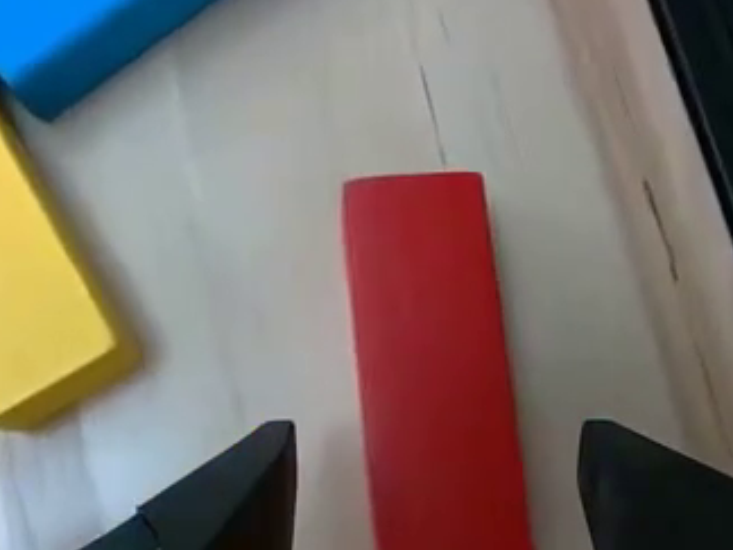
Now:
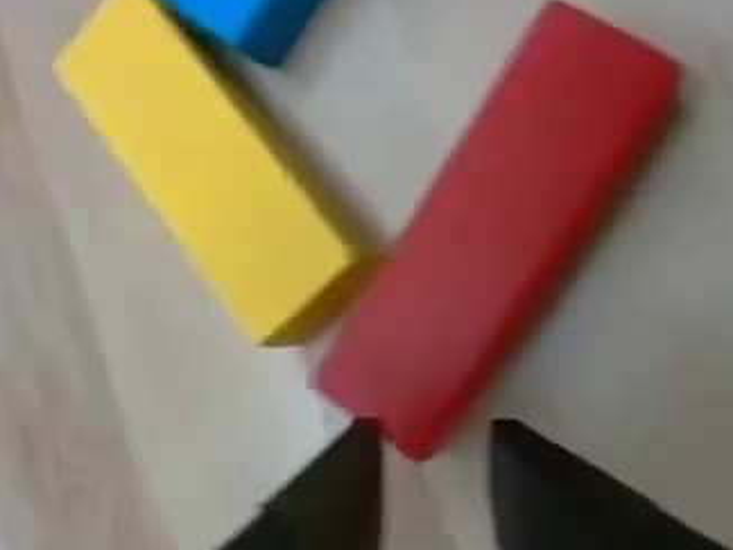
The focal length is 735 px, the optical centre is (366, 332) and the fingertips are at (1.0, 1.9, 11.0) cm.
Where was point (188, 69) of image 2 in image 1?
out of view
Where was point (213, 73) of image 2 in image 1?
out of view
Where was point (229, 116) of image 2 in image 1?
[2, 155]
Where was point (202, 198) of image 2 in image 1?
out of view
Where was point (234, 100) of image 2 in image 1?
[7, 140]
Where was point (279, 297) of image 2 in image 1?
[19, 371]
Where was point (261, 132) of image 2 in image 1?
[31, 182]
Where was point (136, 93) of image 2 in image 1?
out of view
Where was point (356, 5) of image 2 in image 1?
[145, 92]
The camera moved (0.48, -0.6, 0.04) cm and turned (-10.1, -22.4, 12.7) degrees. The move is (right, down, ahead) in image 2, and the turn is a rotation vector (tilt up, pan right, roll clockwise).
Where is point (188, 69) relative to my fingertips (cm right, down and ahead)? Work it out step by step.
Match in image 1: out of view, so can't triangulate
Estimated depth ≈ 13.6 cm
Right of the camera = (x − centre x) × depth ÷ focal length = (188 − 366) × 13.6 ÷ 735 = -3.3 cm
Down from the camera = (y − centre y) × depth ÷ focal length = (69 − 332) × 13.6 ÷ 735 = -4.9 cm
From the fingertips = (right, down, depth) − fingertips = (-3.3, -4.9, 13.6) − (1.0, 1.9, 11.0) = (-4.3, -6.8, 2.6) cm
Between the fingers? no
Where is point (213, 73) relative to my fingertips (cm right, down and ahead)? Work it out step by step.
Match in image 1: out of view, so can't triangulate
Estimated depth ≈ 13.5 cm
Right of the camera = (x − centre x) × depth ÷ focal length = (213 − 366) × 13.5 ÷ 735 = -2.8 cm
Down from the camera = (y − centre y) × depth ÷ focal length = (73 − 332) × 13.5 ÷ 735 = -4.8 cm
From the fingertips = (right, down, depth) − fingertips = (-2.8, -4.8, 13.5) − (1.0, 1.9, 11.0) = (-3.8, -6.7, 2.5) cm
Between the fingers? no
